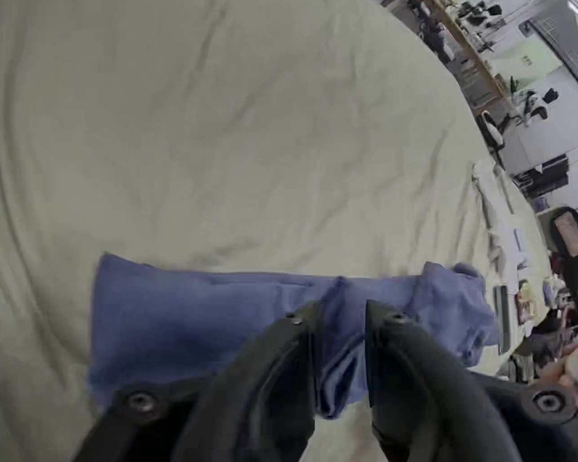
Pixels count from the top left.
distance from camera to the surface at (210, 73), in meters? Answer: 0.214
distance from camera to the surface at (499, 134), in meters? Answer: 2.823
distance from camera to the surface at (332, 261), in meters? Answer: 0.244
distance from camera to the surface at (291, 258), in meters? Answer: 0.222
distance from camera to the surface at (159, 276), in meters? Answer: 0.159
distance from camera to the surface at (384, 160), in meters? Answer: 0.331
